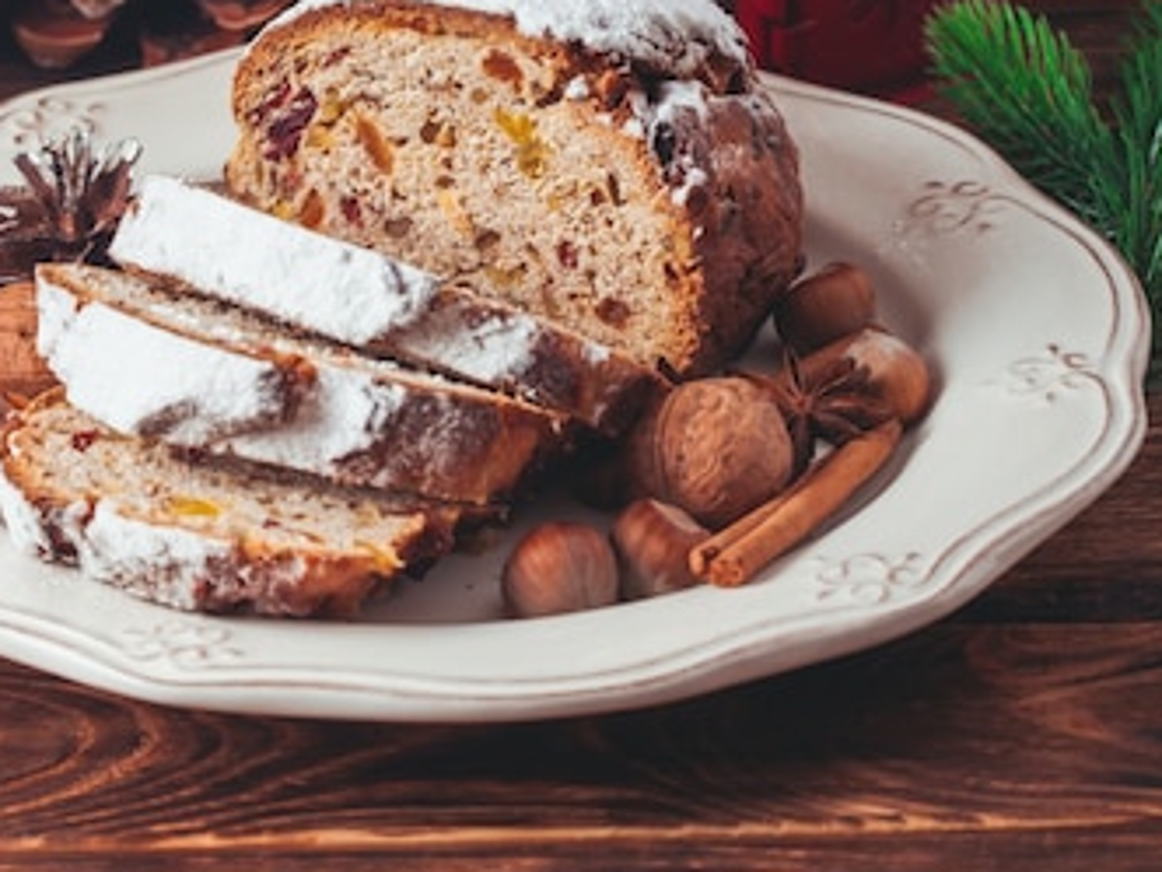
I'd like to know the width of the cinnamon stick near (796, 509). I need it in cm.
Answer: about 1.0 centimeters
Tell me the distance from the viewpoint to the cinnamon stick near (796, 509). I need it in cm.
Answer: about 82.3 centimeters
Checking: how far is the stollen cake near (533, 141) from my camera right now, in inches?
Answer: about 34.6 inches
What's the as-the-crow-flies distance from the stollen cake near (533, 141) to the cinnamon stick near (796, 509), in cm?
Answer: about 10.2 centimeters
